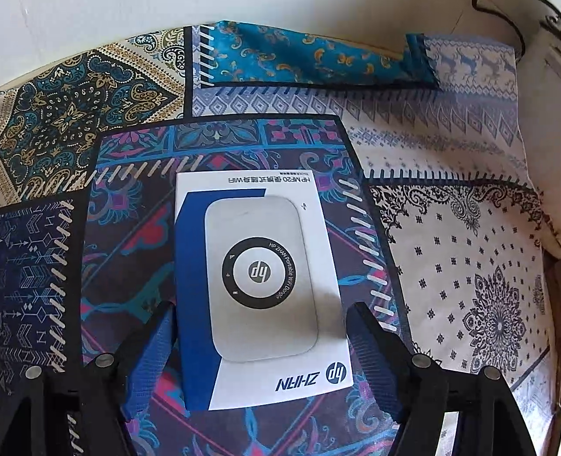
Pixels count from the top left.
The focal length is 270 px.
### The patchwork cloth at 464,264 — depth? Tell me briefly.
Looks like 17.8 cm.

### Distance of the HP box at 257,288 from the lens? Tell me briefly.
9.9 cm.

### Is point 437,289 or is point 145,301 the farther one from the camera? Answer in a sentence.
That would be point 437,289.

